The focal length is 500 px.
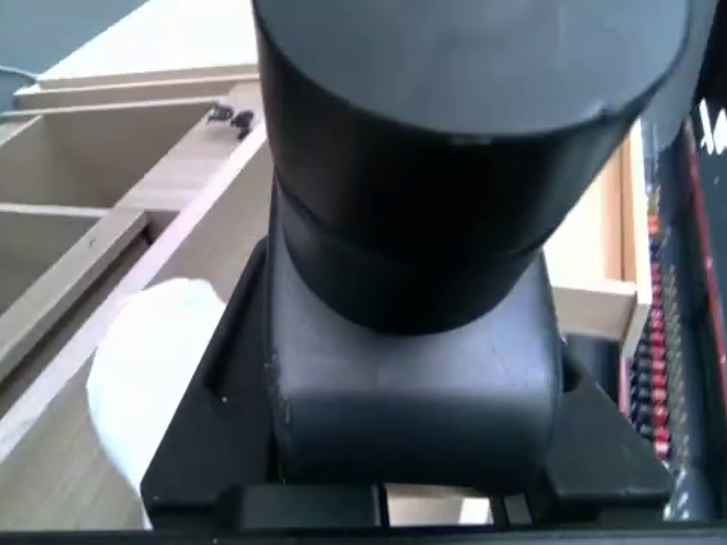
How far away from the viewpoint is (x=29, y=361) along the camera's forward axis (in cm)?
38.9

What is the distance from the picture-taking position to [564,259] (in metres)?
0.979

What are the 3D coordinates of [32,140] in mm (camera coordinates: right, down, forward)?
(-595, -239, 834)

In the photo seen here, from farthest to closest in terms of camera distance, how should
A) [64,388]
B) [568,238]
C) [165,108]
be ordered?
[568,238], [165,108], [64,388]

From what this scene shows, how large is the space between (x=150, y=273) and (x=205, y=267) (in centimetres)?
6.1

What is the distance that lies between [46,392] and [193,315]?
4.42 inches

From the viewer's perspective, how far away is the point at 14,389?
377mm

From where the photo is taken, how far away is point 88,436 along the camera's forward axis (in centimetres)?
35.1

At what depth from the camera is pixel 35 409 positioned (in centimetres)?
31.6

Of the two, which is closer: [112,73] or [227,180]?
[227,180]

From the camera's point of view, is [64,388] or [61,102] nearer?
[64,388]

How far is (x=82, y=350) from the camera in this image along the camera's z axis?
348 millimetres

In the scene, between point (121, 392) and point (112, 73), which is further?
point (112, 73)

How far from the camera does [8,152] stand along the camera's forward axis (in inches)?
31.45

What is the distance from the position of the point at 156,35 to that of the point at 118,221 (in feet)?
2.325

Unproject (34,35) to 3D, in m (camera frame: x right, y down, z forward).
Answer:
(-0.657, -0.474, 0.924)

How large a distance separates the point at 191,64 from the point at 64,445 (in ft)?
2.322

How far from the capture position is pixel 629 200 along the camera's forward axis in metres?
0.988

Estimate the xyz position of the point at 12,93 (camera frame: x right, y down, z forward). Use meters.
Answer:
(-0.679, -0.348, 0.894)

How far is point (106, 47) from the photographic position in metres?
1.004

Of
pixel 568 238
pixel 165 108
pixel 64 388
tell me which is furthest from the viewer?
pixel 568 238

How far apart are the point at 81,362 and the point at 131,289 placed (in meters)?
0.069

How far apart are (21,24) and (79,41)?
122 mm
